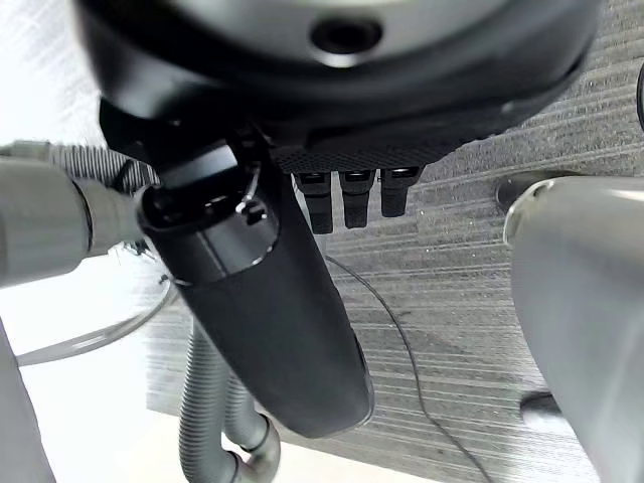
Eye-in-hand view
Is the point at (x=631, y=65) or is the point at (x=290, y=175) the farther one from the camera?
point at (x=631, y=65)

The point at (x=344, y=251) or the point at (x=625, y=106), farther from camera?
point at (x=344, y=251)

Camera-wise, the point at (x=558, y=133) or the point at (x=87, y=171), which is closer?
point at (x=87, y=171)

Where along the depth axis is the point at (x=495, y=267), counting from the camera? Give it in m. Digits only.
0.545

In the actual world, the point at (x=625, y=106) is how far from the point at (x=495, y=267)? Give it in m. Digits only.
0.294

